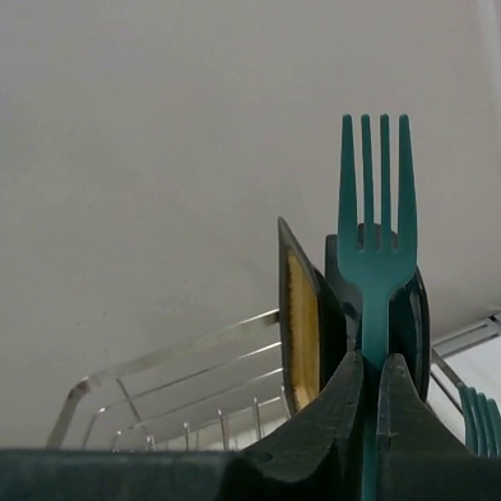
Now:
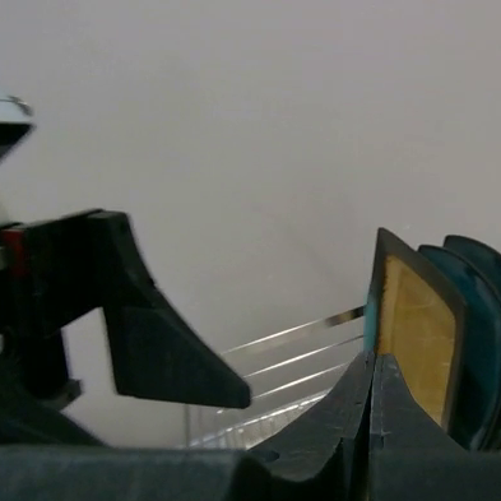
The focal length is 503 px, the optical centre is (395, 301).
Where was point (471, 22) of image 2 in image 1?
out of view
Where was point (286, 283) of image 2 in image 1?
[211, 291]
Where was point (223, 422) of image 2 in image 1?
[142, 445]
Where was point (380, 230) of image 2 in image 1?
[279, 220]
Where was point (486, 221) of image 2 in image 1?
[438, 216]
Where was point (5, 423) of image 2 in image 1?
moved
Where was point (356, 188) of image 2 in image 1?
[282, 183]
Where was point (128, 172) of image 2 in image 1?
[17, 172]
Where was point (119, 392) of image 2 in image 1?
moved
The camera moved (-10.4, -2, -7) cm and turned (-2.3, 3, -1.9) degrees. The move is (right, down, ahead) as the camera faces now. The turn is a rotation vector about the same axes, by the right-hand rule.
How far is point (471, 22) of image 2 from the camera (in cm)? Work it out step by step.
Same point in image 1: out of view, so can't triangulate
Depth ≈ 59.6 cm
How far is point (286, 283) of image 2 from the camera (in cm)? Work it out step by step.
Same point in image 1: (211, 291)
Lens distortion: small
With the camera's turn undone = (211, 291) rotated by (2.3, -3, 1.9) degrees = (181, 264)
Shift in x = 181 - 286 = -105 px
Pixels from centre = 181 - 395 = -214 px
Depth = (focal length · move right - pixels from centre · move ahead) / shift = (503 · (-10.4) - (-214) · (-7)) / (-105) = (-5231.2 - 1498) / (-105) = -6729.2 / (-105) = 64.1 cm
